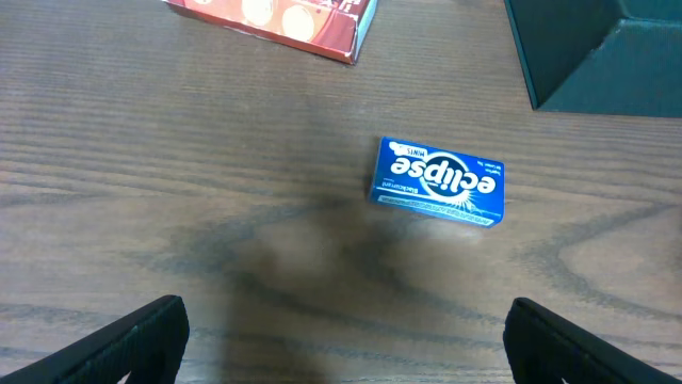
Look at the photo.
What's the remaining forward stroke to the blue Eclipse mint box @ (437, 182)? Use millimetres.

110 millimeters

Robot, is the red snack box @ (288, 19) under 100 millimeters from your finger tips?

No

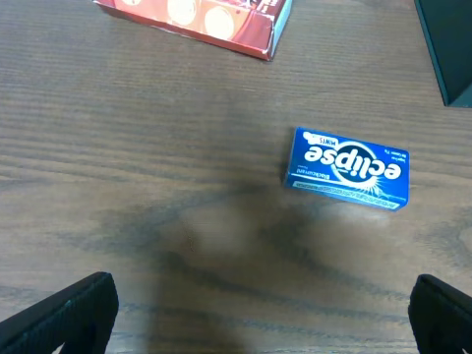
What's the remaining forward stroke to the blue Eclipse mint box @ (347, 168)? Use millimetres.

110 millimeters

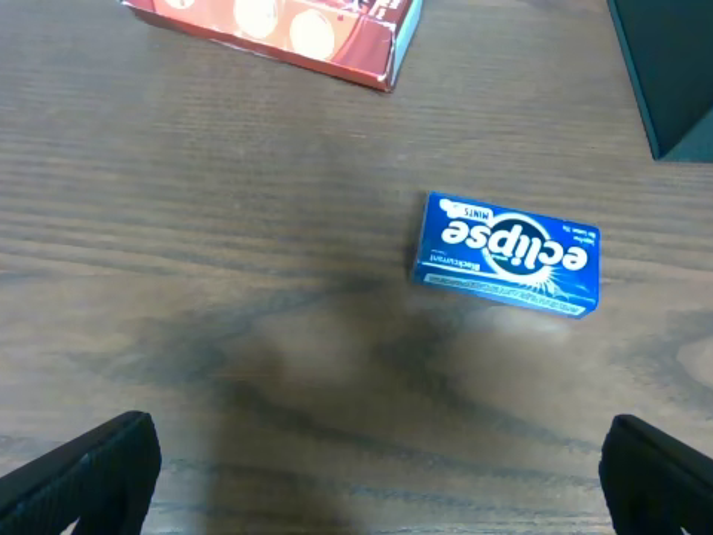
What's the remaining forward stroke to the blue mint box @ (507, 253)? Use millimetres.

110 millimeters

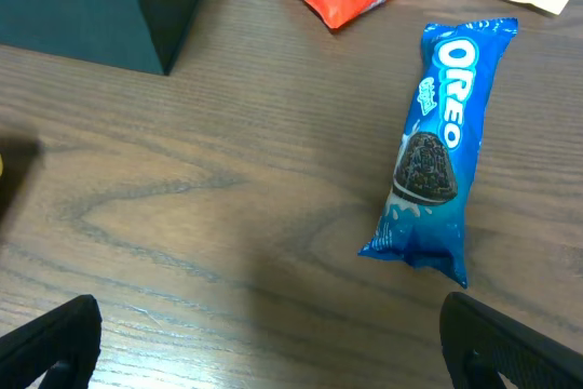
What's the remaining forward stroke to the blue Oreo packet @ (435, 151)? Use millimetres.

110 millimeters

